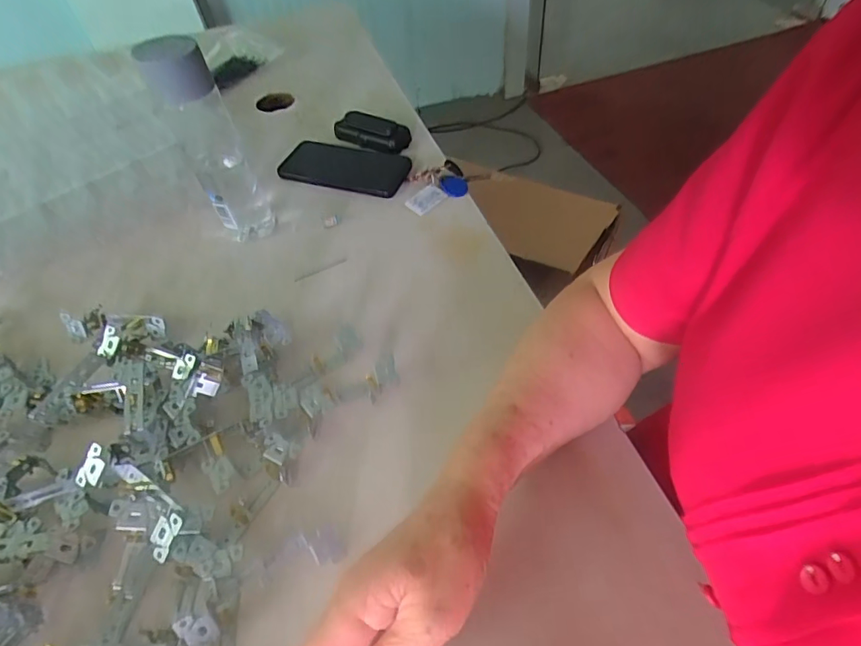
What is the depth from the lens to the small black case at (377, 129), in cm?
65.8
